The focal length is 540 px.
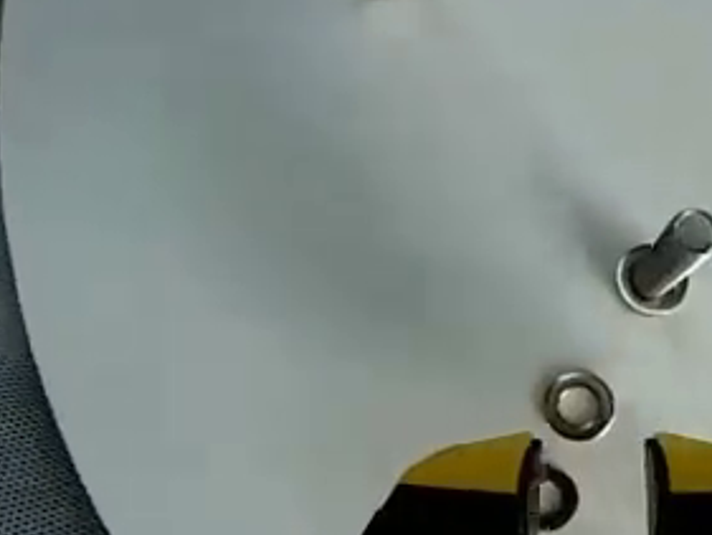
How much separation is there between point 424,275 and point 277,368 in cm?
5.4

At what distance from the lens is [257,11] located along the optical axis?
7.76 inches

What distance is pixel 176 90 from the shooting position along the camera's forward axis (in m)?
0.203

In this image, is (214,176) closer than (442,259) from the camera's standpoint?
No

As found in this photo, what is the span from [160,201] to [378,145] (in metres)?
0.088

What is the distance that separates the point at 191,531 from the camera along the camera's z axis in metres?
0.165

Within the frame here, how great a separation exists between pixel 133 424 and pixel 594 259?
167 millimetres

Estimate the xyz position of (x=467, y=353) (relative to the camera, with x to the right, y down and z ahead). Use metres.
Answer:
(0.029, 0.023, 0.142)

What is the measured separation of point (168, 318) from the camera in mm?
181

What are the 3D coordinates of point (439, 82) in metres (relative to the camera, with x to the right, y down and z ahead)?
(0.024, -0.058, 0.161)

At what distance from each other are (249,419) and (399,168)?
90mm

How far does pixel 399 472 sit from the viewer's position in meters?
0.143

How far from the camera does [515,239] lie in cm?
14.3

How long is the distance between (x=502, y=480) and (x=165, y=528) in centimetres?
14.0

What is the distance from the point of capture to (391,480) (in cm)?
14.4

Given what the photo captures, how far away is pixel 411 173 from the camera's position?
158 mm

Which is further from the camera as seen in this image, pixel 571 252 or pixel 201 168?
pixel 201 168

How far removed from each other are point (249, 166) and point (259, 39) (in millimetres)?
52

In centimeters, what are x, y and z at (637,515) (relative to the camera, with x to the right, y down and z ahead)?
(6.7, 6.9, 11.8)

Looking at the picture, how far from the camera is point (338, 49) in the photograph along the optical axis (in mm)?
178
